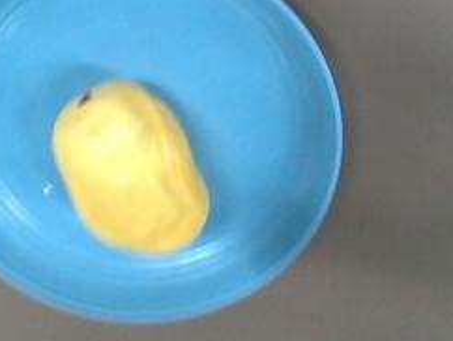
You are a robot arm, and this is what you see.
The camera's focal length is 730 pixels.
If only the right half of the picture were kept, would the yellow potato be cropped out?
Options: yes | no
yes
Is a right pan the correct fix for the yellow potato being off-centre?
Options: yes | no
no
